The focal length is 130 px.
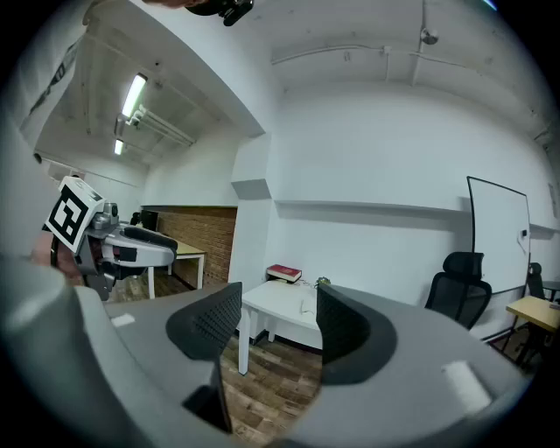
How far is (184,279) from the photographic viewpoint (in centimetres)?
183.1

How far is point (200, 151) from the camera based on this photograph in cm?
201.5

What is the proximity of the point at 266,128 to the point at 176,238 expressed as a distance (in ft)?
8.008

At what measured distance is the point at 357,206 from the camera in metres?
1.023

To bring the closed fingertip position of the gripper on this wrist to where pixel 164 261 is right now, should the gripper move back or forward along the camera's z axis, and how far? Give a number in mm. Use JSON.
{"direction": "forward", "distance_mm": 39}

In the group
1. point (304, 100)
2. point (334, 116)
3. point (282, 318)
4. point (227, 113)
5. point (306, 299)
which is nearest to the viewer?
point (282, 318)

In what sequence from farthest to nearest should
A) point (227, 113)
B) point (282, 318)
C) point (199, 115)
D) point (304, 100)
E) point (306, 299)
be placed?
point (199, 115) > point (304, 100) > point (227, 113) > point (306, 299) > point (282, 318)

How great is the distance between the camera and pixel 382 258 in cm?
88.3

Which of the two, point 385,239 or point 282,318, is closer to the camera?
point 282,318

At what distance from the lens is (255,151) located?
1148 millimetres

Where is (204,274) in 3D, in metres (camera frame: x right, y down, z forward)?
(-1.076, 0.770, 1.655)

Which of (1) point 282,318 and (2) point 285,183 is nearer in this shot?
(1) point 282,318

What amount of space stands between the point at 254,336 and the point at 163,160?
489.5cm

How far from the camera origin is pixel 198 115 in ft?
6.097

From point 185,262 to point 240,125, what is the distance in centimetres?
214.8

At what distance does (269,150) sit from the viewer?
42.76 inches

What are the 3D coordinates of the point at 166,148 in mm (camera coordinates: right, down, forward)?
(-3328, -2114, 2885)

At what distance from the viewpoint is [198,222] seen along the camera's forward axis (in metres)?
1.884

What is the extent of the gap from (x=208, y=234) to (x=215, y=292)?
1920 millimetres

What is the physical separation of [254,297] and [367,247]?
923 millimetres

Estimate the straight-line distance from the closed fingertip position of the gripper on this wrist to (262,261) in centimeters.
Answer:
105.6

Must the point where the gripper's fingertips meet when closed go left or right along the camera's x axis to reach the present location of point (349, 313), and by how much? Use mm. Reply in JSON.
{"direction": "right", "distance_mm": 41}

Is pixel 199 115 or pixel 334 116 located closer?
pixel 334 116

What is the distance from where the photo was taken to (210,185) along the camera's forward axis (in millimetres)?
1690

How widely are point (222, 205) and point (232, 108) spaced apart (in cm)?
103.4

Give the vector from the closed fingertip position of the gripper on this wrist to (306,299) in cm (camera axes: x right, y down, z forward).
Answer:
(17.8, 46.0, 66.3)

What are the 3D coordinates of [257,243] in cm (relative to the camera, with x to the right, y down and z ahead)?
(-20.0, 20.9, 115.8)
